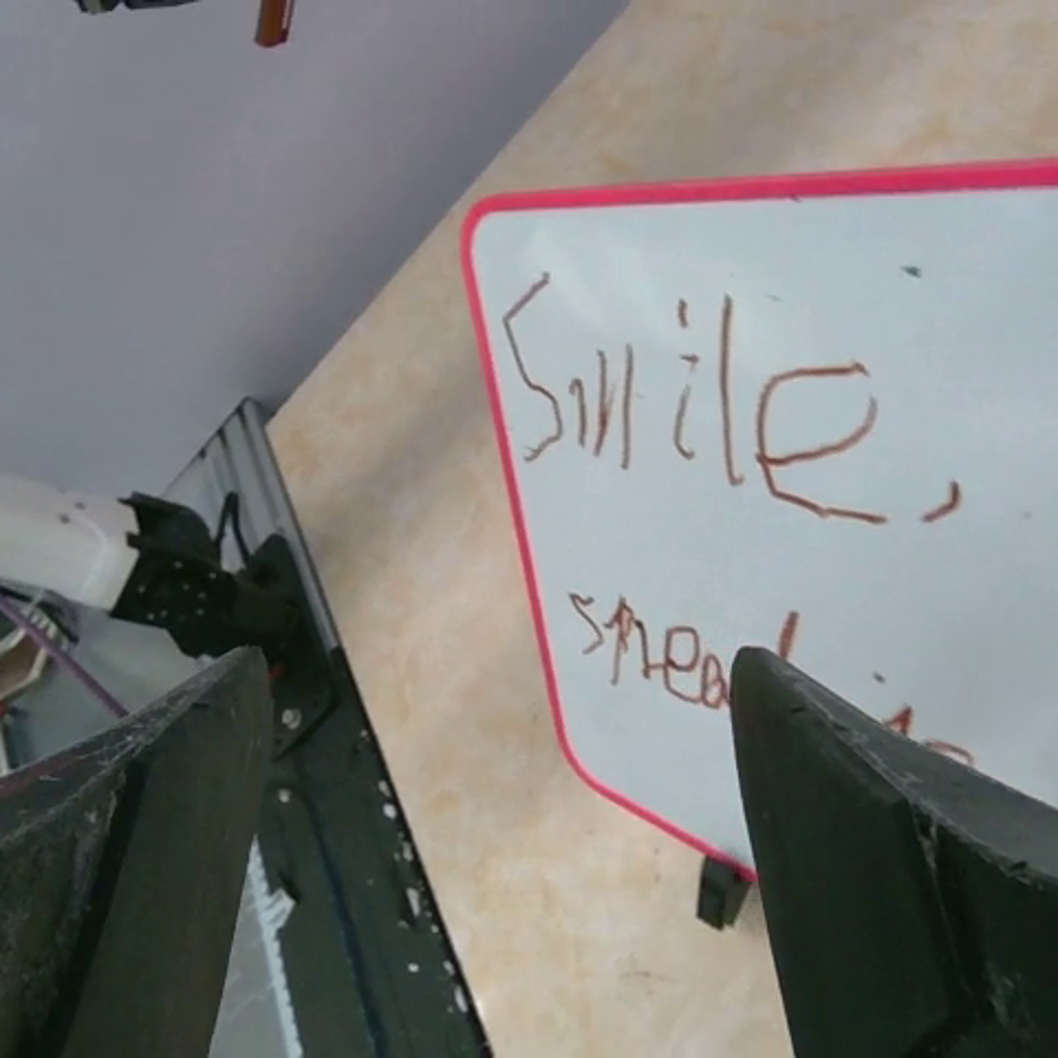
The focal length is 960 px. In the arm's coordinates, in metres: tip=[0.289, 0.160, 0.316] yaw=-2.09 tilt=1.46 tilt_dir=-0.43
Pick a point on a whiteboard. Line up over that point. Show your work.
Whiteboard: pixel (992, 430)
Where the gripper would land: (1004, 936)
Error right in the image ~ 0.065 m
Error up in the image ~ 0.089 m
Image right, in the arm's axes = (cos(yaw), sin(yaw)) = (cos(-2.09), sin(-2.09)) = (-0.496, -0.868)
Image up, in the arm's axes = (-sin(yaw), cos(yaw)) = (0.868, -0.496)
Move = error right * image right + error up * image up = 0.065 * (-0.496, -0.868) + 0.089 * (0.868, -0.496) = (0.045, -0.101) m
New position = tip + move = (0.289, 0.160) + (0.045, -0.101) = (0.334, 0.059) m
Distance to move = sqrt(0.045**2 + (-0.101)**2) = 0.111 m
Lined up before moving (within 0.02 m)? 0.111 >= 0.02, so no
